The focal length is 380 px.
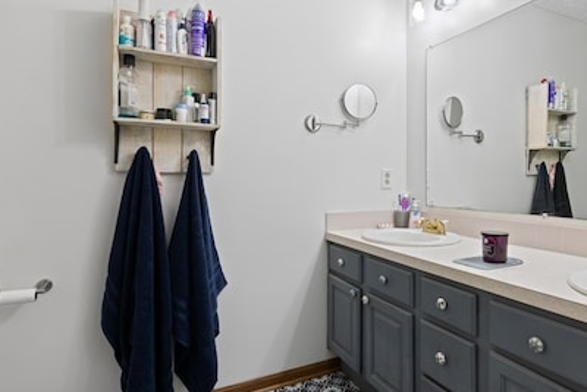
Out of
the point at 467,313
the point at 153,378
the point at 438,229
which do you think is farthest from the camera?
the point at 438,229

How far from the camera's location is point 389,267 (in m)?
1.59

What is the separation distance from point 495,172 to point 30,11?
215cm

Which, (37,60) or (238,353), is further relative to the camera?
(238,353)

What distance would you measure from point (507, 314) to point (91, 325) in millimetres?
1653

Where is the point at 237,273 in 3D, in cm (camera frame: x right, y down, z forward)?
(-27, 39, 198)

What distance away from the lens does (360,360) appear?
1.84m

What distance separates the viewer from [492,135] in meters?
1.79

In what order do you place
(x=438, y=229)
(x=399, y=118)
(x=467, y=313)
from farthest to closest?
(x=399, y=118), (x=438, y=229), (x=467, y=313)

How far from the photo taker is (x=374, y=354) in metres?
1.72

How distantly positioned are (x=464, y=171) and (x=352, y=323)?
1005 millimetres

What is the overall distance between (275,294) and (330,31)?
4.92 ft

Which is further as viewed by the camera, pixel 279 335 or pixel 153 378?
pixel 279 335

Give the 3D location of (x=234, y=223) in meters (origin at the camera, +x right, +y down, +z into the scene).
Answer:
(-0.28, 0.14, 1.96)

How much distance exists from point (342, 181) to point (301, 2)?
102 cm

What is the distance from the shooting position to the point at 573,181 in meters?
1.40

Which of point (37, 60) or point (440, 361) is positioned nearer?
point (440, 361)

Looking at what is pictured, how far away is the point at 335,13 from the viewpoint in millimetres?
2124

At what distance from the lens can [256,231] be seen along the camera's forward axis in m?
2.01

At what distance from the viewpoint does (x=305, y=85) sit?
2.07m

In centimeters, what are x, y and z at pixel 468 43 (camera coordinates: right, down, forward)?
(95, -82, 188)

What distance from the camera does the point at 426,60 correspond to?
2167 mm

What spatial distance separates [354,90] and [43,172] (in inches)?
60.5
